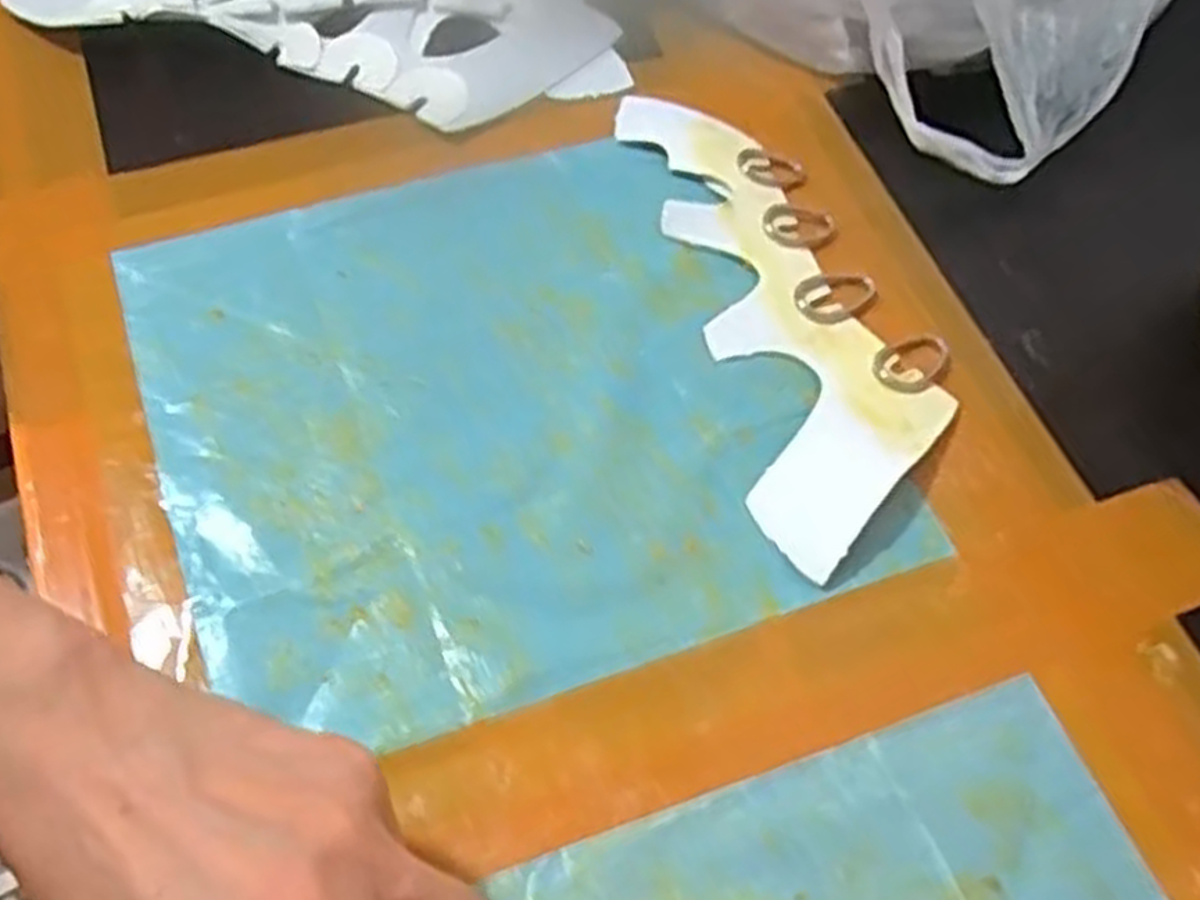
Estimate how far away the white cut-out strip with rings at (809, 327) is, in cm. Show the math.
Edge pixels: (651, 97), (825, 586)
Actual size ≈ 19.6 cm
Apparent size = √((825 - 651)² + (586 - 97)²) = 519 px
Focal length ≈ 1070 px
Depth = focal length × actual size / apparent size = 1070 × 19.6 / 519 = 40.4 cm
